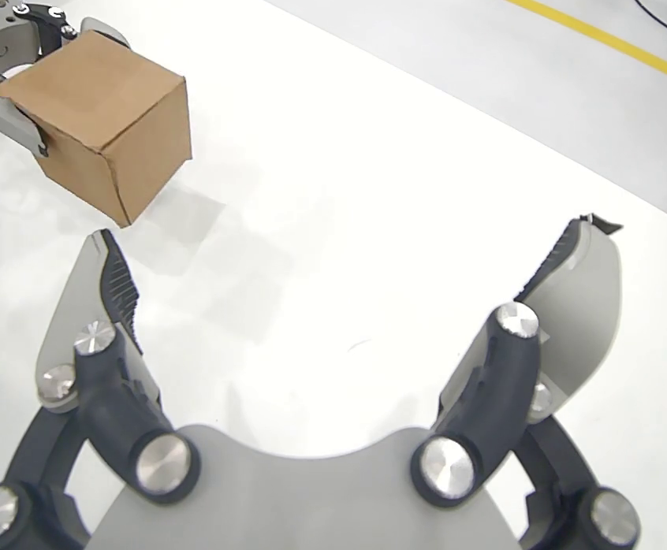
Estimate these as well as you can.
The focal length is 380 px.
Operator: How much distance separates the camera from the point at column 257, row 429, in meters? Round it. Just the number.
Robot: 0.30
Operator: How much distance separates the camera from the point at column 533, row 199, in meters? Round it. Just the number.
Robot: 0.38
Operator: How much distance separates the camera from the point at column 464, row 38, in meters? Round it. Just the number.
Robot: 1.40
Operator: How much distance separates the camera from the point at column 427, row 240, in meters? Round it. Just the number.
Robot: 0.36
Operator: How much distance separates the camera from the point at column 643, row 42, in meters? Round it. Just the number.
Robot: 1.46
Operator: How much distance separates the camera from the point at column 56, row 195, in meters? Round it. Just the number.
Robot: 0.35
